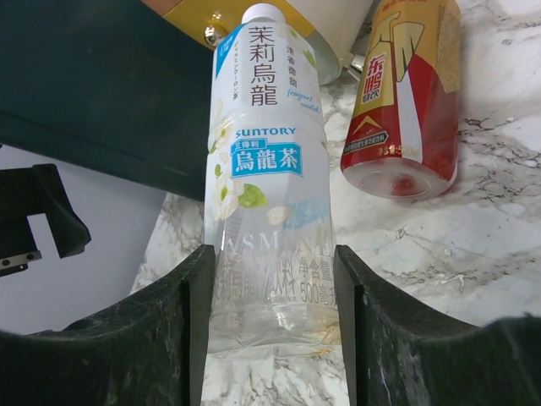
Q: closer one? the point at x=281, y=19 / the point at x=67, y=223
A: Pretty sure it's the point at x=281, y=19.
Q: Compute the depth of the point at x=443, y=253 in camera coordinates. Answer in cm.
A: Looks like 23.4 centimetres.
Q: Determine whether the point at x=445, y=112 is positioned at a distance of less than 10 centimetres from the camera.
A: No.
Q: What depth does the camera see the point at x=129, y=152 at? Answer in cm.
A: Depth: 51.6 centimetres.
Q: What's the distance to the point at x=51, y=89 from the camera position? Answer in cm.
A: 45.6 centimetres from the camera.
Q: Estimate the distance that separates the point at x=281, y=19 and the point at x=52, y=67. Answer in cm.
A: About 36.2 centimetres apart.
